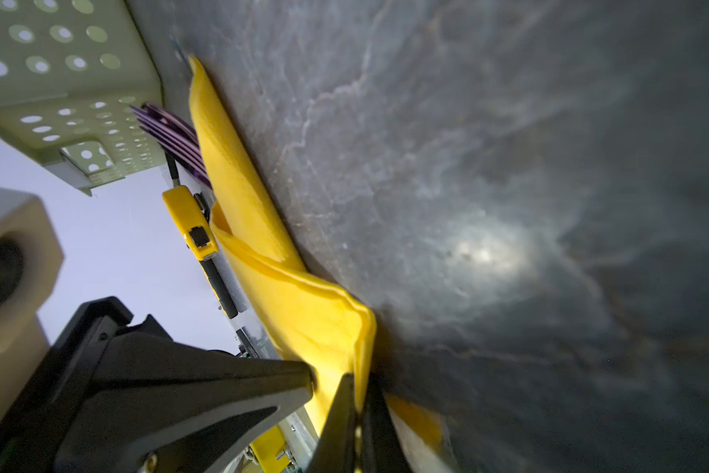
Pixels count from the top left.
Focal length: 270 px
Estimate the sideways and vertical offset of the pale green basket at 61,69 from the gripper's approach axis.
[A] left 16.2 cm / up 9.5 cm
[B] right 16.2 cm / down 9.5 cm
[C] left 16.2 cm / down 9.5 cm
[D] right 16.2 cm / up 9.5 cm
A

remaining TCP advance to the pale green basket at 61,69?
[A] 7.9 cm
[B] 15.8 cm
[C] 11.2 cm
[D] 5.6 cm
C

